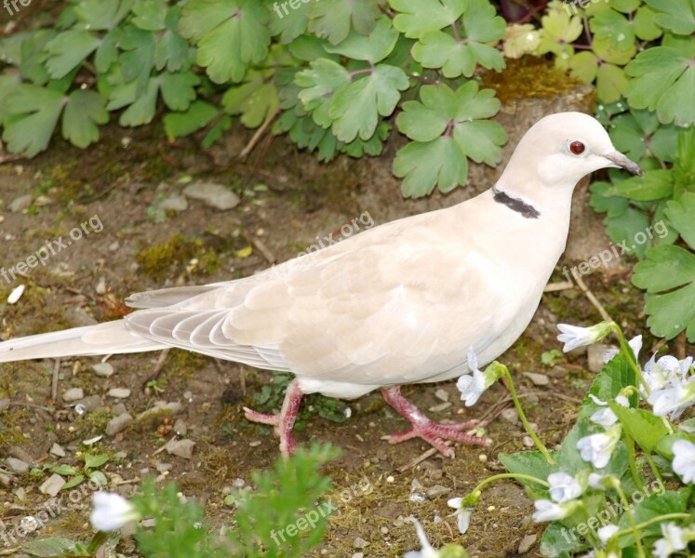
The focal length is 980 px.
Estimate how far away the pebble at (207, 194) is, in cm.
533.2
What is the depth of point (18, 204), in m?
5.301
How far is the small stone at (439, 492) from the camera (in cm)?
383.0
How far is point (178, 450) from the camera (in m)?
4.039
